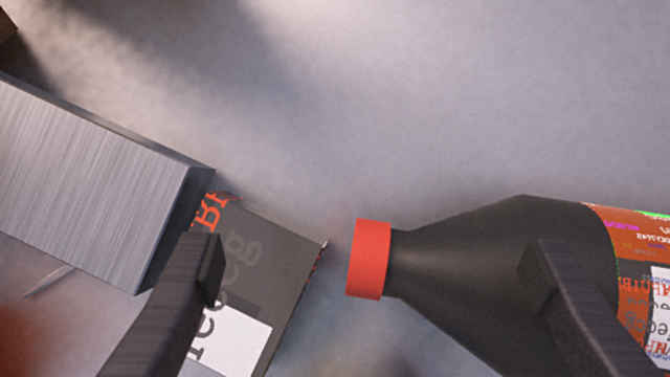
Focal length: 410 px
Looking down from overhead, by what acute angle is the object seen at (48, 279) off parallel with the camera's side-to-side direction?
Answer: Approximately 32 degrees.
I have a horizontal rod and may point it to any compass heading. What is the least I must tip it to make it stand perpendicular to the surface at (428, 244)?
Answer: Approximately 42 degrees.
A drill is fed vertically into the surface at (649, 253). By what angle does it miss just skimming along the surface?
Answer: Approximately 55 degrees.
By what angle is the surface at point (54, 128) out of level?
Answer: Approximately 0 degrees.
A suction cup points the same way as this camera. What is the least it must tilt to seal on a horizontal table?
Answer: Approximately 4 degrees.
